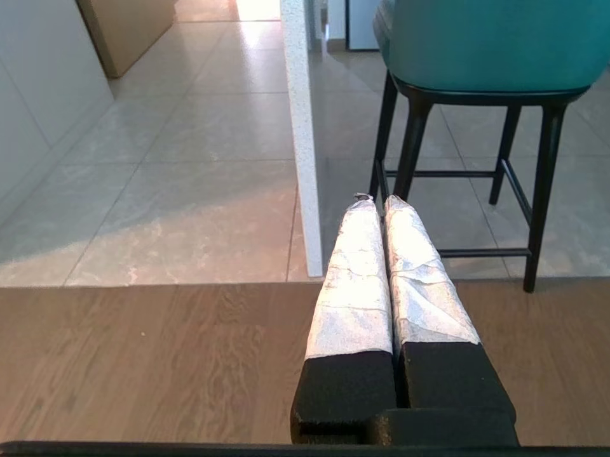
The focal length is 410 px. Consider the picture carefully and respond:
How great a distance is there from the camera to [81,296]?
1159mm

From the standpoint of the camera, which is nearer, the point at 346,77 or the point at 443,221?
the point at 443,221

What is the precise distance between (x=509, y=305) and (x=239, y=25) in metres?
2.636

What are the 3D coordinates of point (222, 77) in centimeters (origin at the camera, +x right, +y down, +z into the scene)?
(-43.2, -80.0, 223.9)

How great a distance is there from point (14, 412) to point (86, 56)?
4.941 ft

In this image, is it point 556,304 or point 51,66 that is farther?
point 51,66

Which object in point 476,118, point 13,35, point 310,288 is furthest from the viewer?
point 476,118

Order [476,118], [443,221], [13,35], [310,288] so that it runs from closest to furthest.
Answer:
[310,288]
[443,221]
[13,35]
[476,118]

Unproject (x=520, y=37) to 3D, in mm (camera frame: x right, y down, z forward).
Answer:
(330, -294, 607)

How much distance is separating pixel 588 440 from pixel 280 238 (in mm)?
907

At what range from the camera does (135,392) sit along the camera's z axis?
0.939 m

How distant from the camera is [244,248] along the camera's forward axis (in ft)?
4.101

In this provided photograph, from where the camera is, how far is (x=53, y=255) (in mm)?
1289

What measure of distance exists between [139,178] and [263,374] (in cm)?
95.6

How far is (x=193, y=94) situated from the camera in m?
2.098

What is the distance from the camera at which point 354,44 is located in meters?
2.424

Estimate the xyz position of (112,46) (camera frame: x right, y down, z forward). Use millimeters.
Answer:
(-993, -947, 2250)

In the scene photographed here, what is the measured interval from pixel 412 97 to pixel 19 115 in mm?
1391

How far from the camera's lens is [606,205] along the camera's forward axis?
1.271 meters

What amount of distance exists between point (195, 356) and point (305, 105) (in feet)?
2.051

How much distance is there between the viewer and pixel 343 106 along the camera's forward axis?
6.304 feet

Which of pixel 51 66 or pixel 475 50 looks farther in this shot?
pixel 51 66

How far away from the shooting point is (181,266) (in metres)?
1.214
